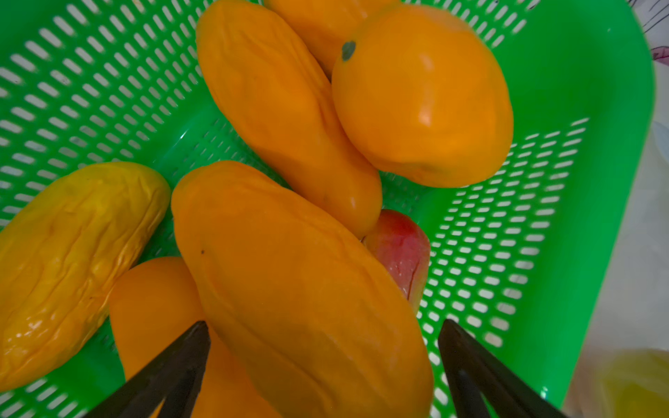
In the camera frame (x forward, y right, z up), what are the coordinates of the big mango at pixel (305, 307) if the origin is placed at the point where the gripper's fingertips meet? Use m.
Answer:
-0.020, -0.007, 0.019
